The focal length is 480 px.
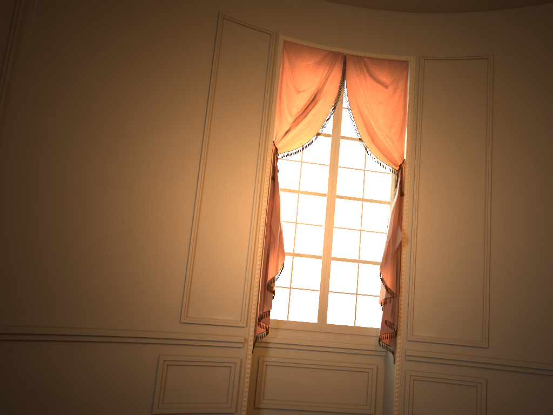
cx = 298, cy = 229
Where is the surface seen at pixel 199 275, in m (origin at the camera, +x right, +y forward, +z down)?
(-0.84, 4.05, 0.39)

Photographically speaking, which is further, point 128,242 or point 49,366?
point 128,242

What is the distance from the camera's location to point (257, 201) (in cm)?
433

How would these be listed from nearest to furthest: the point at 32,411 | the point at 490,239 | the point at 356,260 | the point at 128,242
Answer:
the point at 32,411
the point at 128,242
the point at 490,239
the point at 356,260

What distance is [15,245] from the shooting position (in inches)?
125

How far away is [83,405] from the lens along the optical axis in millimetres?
3448

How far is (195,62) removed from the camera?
4.23 meters

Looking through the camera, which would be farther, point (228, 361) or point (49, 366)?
point (228, 361)

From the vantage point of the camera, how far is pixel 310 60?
15.5ft

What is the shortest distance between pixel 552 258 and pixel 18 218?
421 centimetres

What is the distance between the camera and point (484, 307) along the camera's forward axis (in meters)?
4.28

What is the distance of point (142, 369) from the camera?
373 cm

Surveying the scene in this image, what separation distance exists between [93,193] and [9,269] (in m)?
0.78

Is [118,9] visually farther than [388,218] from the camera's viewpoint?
No

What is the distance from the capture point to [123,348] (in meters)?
3.66

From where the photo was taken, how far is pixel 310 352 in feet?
14.7

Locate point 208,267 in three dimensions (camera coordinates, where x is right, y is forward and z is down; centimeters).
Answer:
(-77, 409, 33)

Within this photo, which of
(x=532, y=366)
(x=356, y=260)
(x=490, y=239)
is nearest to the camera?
(x=532, y=366)

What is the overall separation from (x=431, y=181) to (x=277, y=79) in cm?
177

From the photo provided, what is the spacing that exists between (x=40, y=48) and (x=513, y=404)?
4620 mm

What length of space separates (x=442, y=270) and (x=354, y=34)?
8.23 feet

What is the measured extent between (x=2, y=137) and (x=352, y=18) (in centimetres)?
341

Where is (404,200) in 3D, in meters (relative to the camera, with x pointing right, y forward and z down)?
(1.02, 4.58, -0.28)
